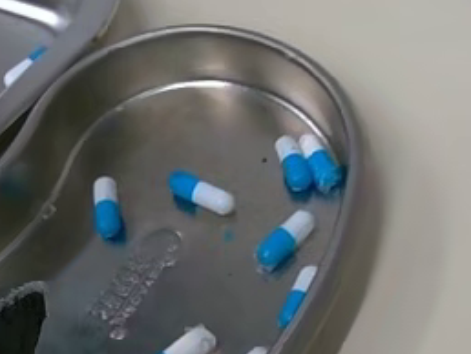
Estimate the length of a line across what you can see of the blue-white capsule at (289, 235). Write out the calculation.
Real size ≈ 2.3 cm
Edge pixels: (259, 266), (312, 213)
Apparent size = √((312 − 259)² + (266 − 213)²) = 75 px
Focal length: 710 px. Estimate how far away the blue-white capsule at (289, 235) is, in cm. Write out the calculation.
Depth = focal length × real size / apparent size = 710 × 2.3 / 75 = 21.8 cm
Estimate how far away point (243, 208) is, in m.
0.222
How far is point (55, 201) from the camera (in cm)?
23.1
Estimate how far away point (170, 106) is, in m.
0.245
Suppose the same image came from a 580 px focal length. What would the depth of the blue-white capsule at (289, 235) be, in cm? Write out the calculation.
Depth = focal length × real size / apparent size = 580 × 2.3 / 75 = 17.8 cm
